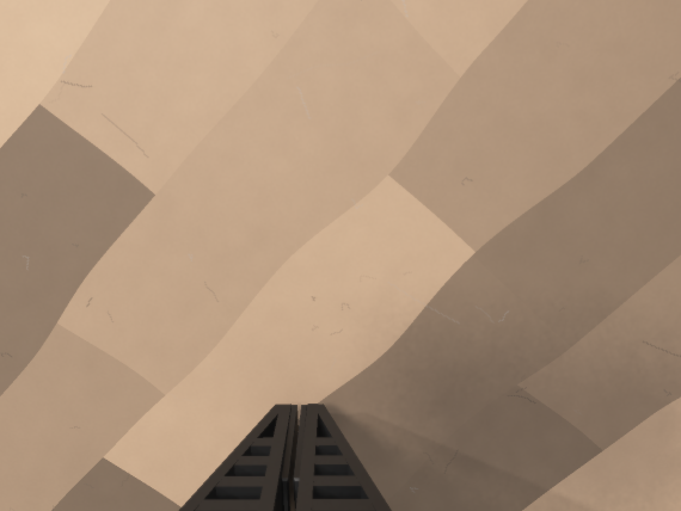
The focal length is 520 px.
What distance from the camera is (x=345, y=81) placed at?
113 millimetres

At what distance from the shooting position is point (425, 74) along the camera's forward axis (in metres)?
0.112

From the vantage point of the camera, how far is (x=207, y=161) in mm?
119

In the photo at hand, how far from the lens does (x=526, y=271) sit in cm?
12.5

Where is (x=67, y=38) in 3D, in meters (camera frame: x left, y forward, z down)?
(0.059, 0.111, -0.047)

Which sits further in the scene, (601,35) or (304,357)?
(304,357)

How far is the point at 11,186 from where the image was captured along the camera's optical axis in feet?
0.397

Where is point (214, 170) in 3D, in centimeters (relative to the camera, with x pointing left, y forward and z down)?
(2.9, 11.9, -2.0)

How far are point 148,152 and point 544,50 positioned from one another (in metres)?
0.090

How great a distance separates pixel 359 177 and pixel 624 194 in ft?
0.198

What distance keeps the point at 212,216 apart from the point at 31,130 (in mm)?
45

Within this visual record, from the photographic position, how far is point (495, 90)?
0.113 metres

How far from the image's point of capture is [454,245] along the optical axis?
0.405ft

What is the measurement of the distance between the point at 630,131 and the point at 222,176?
0.300 ft

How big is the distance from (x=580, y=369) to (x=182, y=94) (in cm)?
11.8

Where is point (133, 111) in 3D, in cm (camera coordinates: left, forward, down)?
(4.7, 11.5, -3.2)

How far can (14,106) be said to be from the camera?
11.5 centimetres

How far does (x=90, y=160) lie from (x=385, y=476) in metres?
0.113

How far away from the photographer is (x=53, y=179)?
12.0 centimetres
